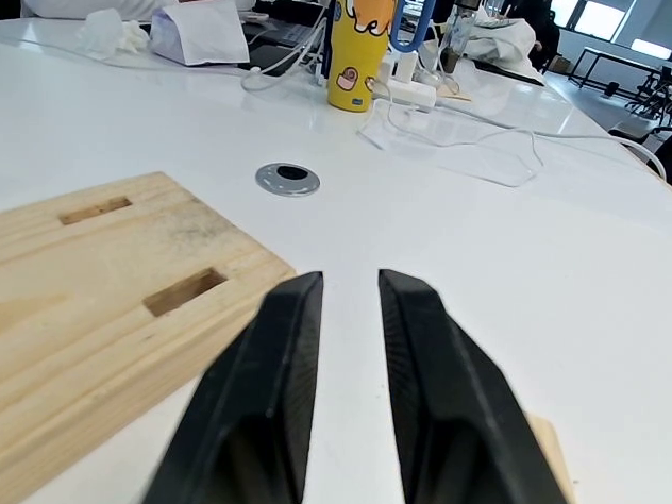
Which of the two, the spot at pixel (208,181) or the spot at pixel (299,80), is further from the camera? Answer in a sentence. Of the spot at pixel (208,181) and the spot at pixel (299,80), the one farther from the camera is the spot at pixel (299,80).
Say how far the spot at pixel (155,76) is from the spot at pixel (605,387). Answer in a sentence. The distance from the spot at pixel (155,76) to the spot at pixel (605,387) is 59.8 cm.
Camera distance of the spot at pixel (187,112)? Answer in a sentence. The spot at pixel (187,112) appears at a camera distance of 38.8 cm.
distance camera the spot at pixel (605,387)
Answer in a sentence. The distance between the lens and the spot at pixel (605,387) is 18.1 cm.
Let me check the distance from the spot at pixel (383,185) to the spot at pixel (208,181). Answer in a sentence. Measured point to point, the spot at pixel (383,185) and the spot at pixel (208,181) are 16.5 cm apart.
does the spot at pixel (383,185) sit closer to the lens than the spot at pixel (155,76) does Yes
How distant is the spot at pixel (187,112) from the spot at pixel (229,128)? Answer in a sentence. In the real scene, the spot at pixel (229,128) and the spot at pixel (187,112) are separated by 5.9 cm, point to point.
